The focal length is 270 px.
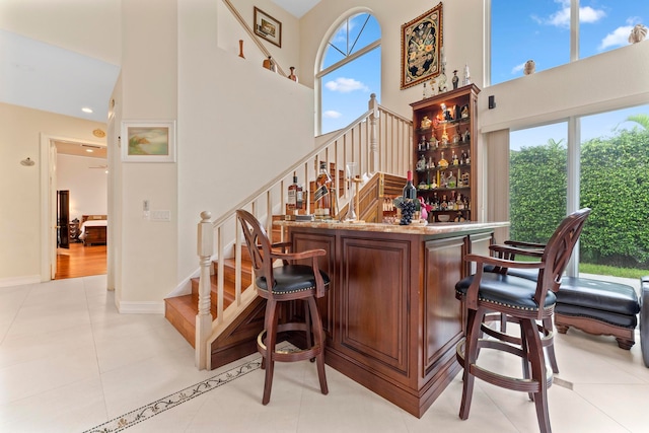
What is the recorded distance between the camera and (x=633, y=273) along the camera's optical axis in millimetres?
2871

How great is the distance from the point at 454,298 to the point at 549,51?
3472mm

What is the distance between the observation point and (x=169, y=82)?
3154 mm

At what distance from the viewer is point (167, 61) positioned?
315cm

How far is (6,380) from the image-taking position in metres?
1.86

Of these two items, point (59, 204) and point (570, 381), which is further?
point (59, 204)

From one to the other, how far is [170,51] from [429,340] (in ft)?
12.8

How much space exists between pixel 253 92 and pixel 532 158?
3836 mm

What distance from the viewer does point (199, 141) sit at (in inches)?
130

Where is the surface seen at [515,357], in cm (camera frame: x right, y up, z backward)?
(153, -113, -216)

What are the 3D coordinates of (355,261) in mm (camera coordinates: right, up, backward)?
(212, -305, -1854)

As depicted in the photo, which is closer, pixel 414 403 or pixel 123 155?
pixel 414 403

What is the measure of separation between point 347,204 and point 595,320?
8.16ft

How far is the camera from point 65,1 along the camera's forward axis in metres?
2.93

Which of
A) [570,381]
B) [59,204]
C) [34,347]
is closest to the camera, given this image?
[570,381]

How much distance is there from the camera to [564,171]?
325cm

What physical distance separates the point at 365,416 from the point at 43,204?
18.9 ft

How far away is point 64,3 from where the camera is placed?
2.93 metres

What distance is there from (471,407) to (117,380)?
2.35 metres

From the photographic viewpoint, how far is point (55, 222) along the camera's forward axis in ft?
15.7

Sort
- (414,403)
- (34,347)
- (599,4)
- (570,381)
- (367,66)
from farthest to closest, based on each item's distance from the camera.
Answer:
(367,66) > (599,4) > (34,347) > (570,381) > (414,403)

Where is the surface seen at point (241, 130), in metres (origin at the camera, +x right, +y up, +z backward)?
(-1.13, 1.18, -3.72)
